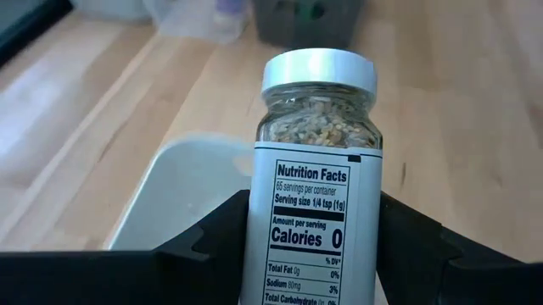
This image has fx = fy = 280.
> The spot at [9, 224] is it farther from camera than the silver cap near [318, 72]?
Yes.
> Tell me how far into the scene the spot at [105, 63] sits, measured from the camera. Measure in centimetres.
34.5
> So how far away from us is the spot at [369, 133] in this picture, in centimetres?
8.8
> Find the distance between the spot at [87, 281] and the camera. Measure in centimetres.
3.6
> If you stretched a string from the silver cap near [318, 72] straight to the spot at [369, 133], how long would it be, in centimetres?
2.5
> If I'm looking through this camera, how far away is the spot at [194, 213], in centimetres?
21.1
